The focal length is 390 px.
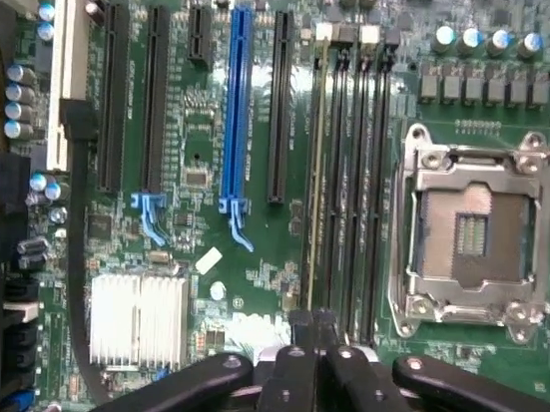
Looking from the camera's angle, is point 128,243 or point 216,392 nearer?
point 216,392

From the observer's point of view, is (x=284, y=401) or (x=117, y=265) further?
(x=117, y=265)

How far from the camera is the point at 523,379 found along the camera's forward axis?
189 millimetres

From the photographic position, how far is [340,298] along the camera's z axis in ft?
0.625

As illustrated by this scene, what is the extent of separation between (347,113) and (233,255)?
0.294ft

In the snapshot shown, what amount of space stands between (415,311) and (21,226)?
7.78 inches

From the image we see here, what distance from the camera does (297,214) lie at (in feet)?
0.634

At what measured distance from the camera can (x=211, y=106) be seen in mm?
194

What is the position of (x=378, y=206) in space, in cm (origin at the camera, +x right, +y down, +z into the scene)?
(5.0, 0.0, 18.9)

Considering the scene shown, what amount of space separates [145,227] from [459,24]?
0.179 metres

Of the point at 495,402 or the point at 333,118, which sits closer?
the point at 495,402

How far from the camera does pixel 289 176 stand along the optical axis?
0.633 feet

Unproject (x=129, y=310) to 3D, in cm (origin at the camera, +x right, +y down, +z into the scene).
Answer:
(-6.9, 5.0, 18.9)

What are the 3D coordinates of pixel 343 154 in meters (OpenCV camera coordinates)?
(0.033, -0.025, 0.189)

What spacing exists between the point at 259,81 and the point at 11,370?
0.612 feet

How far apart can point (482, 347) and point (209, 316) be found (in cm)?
13.6

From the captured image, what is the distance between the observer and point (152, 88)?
19.0 centimetres

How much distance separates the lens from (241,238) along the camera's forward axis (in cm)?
18.1

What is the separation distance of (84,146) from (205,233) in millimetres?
69

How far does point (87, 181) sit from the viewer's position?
197 millimetres

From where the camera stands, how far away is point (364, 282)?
0.190 meters
